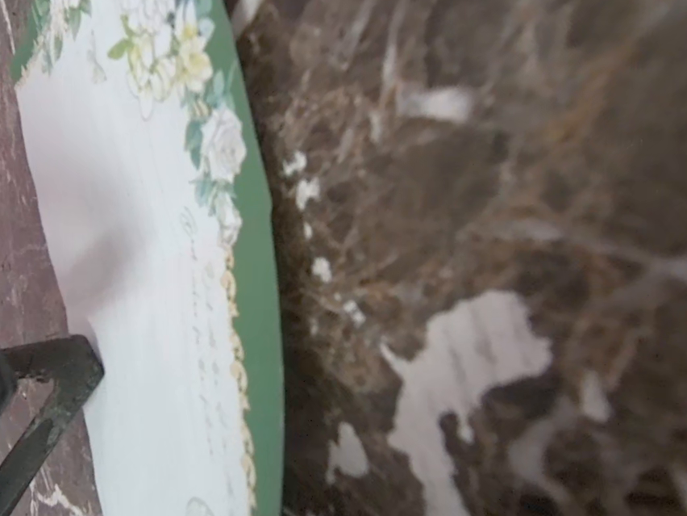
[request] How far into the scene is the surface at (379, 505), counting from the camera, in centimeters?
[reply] Close to 8.6 cm.
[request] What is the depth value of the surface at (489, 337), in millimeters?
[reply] It's about 71 mm away.
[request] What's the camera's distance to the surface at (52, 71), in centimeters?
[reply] The camera is 15.7 cm from the surface at (52, 71).
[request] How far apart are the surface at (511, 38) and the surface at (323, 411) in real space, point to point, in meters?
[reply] 0.059 m or so.
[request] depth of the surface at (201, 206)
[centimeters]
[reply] I'd estimate 10.6 cm.
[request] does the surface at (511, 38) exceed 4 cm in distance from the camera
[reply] yes
